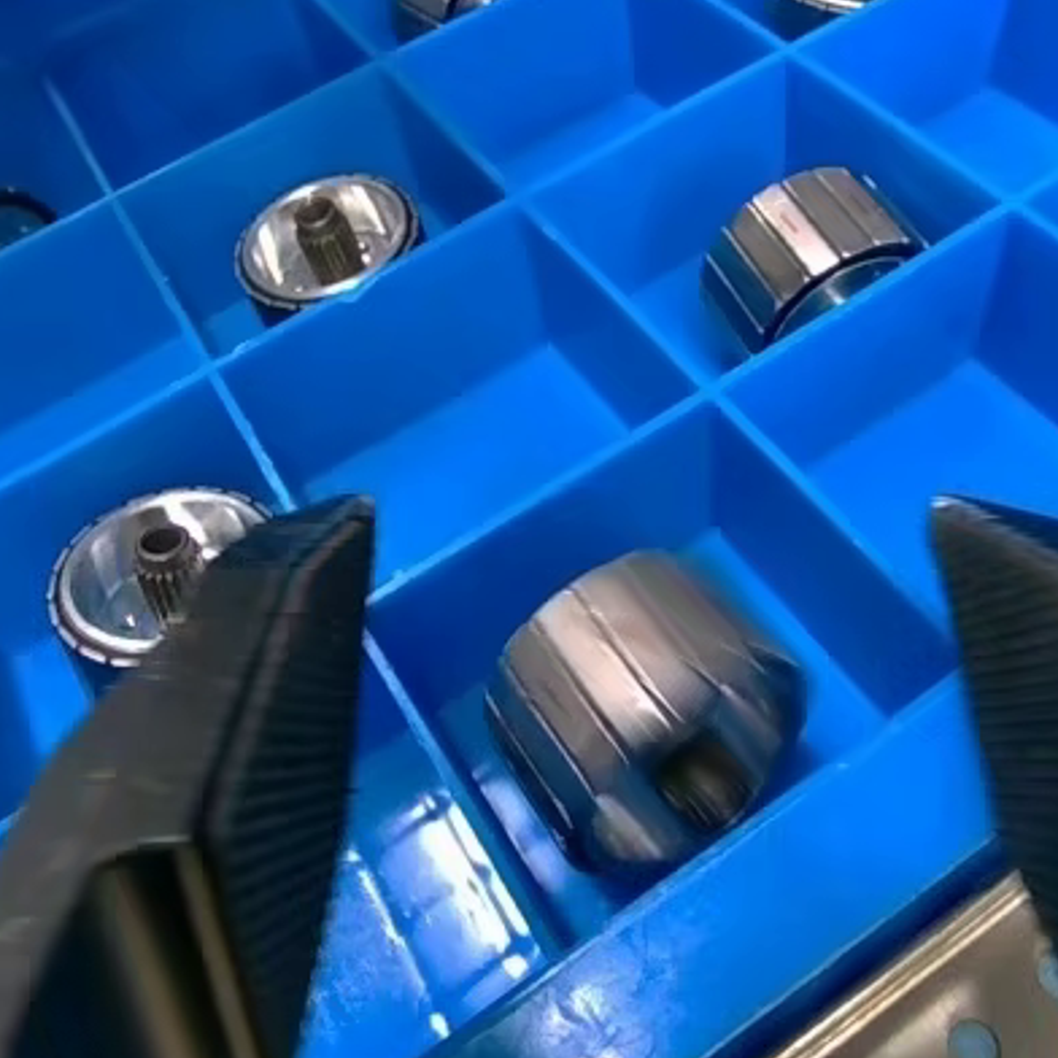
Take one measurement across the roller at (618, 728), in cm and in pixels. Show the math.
Real size ≈ 3.2 cm
Endpoints: (530, 797), (750, 627)
Size in pixels = √((750 − 530)² + (797 − 627)²) = 278 px
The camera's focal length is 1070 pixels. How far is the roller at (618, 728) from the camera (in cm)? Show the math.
Distance = focal length × real size ÷ size in pixels = 1070 × 3.2 ÷ 278 = 12.3 cm
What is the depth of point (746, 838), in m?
0.094
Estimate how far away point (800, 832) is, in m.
0.094
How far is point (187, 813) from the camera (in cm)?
6.1
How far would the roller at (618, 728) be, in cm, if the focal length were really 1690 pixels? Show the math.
Distance = focal length × real size ÷ size in pixels = 1690 × 3.2 ÷ 278 = 19.5 cm
